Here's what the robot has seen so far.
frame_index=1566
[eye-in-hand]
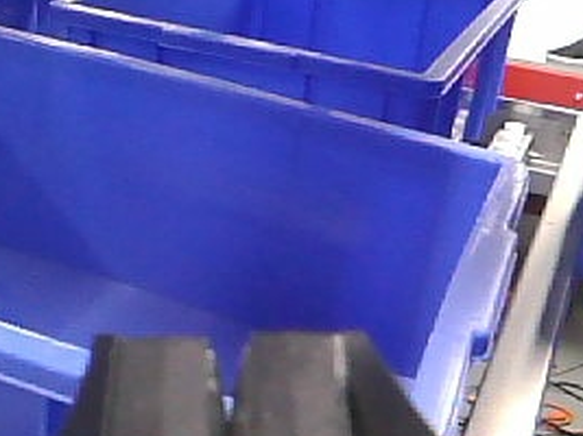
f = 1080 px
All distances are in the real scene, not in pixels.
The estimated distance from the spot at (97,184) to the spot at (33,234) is 7 cm.
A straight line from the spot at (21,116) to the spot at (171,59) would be 14 cm long.
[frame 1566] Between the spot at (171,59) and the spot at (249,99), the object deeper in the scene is the spot at (171,59).
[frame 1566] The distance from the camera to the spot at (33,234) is 77 cm.
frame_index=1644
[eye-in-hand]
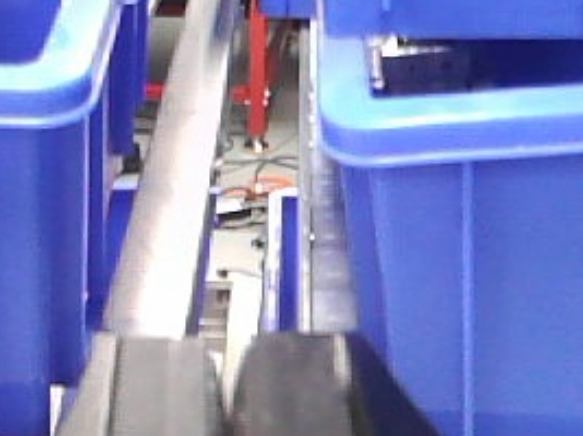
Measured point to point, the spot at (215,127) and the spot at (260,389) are 51 cm apart.
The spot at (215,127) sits 61 cm from the camera.
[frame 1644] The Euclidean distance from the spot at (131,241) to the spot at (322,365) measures 41 cm.
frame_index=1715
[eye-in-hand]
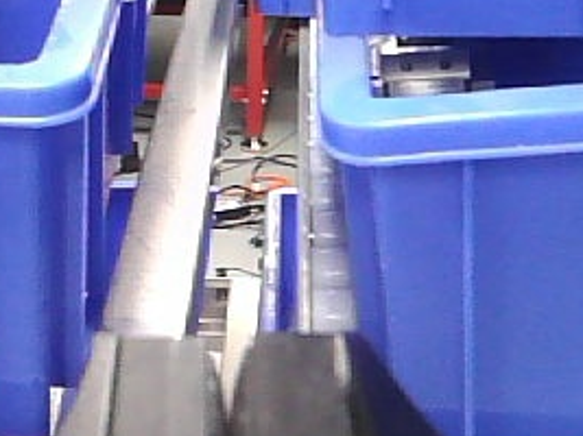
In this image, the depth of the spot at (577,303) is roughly 37 cm.
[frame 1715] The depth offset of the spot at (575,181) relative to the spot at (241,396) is 24 cm.
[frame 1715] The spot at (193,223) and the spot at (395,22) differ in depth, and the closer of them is the spot at (395,22).
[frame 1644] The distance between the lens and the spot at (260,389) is 10 cm.
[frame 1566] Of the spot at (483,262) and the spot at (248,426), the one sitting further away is the spot at (483,262).
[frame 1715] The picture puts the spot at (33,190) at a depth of 35 cm.
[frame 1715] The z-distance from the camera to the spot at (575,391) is 39 cm.
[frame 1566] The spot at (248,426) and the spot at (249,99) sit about 60 cm from each other.
